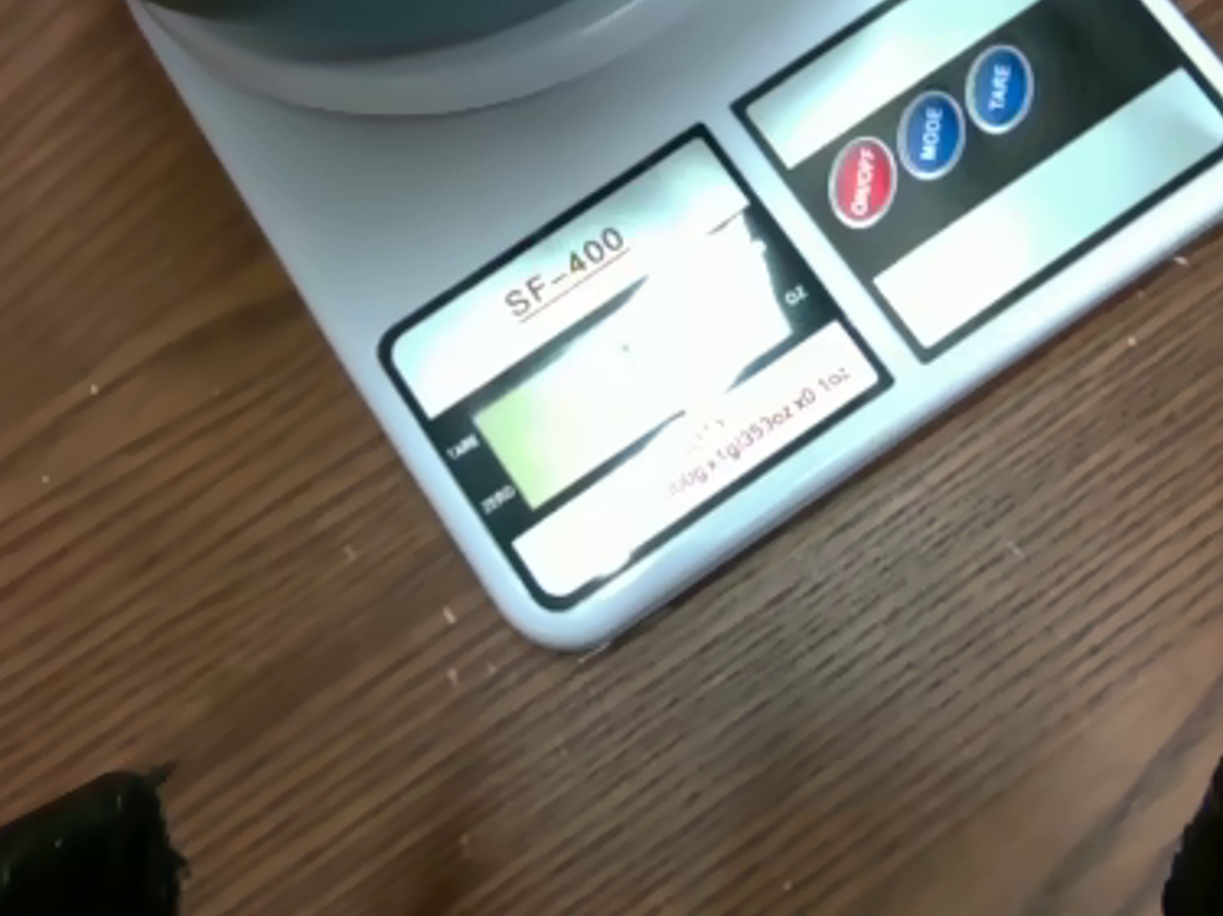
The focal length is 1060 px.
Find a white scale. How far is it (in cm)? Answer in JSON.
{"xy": [663, 275], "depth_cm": 17.7}
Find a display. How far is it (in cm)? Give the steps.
Pixel: (640, 356)
Edge pixels: (460, 482), (795, 249)
Span in pixels = √((795 - 460)² + (482 - 249)²) = 408 px
Physical span ≈ 6.7 cm
Distance = focal length · physical span / span in pixels = 1060 · 6.7 / 408 = 17.4 cm
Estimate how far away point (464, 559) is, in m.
0.190
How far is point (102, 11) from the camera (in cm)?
23.0
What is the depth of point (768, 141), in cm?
18.0
